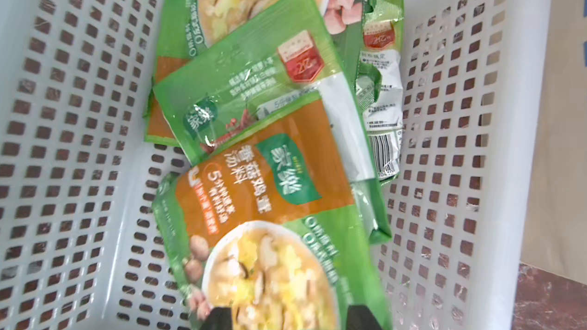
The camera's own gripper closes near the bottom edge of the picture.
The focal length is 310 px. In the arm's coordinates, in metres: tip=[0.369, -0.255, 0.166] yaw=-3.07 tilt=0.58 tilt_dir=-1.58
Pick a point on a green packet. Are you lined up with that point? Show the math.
Green packet: at (259, 221)
Spot straight below the gripper: (280, 248)
Error right in the image: about -0.014 m
Error up in the image: about 0.015 m
Image right, in the arm's axes = (cos(yaw), sin(yaw)) = (cos(-3.07), sin(-3.07)) = (-0.997, -0.072)
Image up, in the arm's axes = (-sin(yaw), cos(yaw)) = (0.072, -0.997)
Move = error right * image right + error up * image up = -0.014 * (-0.997, -0.072) + 0.015 * (0.072, -0.997) = (0.015, -0.014) m
Goal = tip + move = (0.369, -0.255) + (0.015, -0.014) = (0.384, -0.269) m
Length of the move = sqrt(0.015^2 + (-0.014)^2) = 0.021 m
Lined up (within 0.02 m)? 0.021 >= 0.02, so no
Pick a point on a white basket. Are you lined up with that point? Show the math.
White basket: at (44, 327)
Spot straight below the gripper: (280, 248)
Error right in the image: about -0.148 m
Error up in the image: about -0.046 m
Image right, in the arm's axes = (cos(yaw), sin(yaw)) = (cos(-3.07), sin(-3.07)) = (-0.997, -0.072)
Image up, in the arm's axes = (-sin(yaw), cos(yaw)) = (0.072, -0.997)
Move = error right * image right + error up * image up = -0.148 * (-0.997, -0.072) + (-0.046) * (0.072, -0.997) = (0.144, 0.057) m
Goal = tip + move = (0.369, -0.255) + (0.144, 0.057) = (0.513, -0.198) m
Length of the move = sqrt(0.144^2 + 0.057^2) = 0.155 m
Lined up (within 0.02 m)? 0.155 >= 0.02, so no
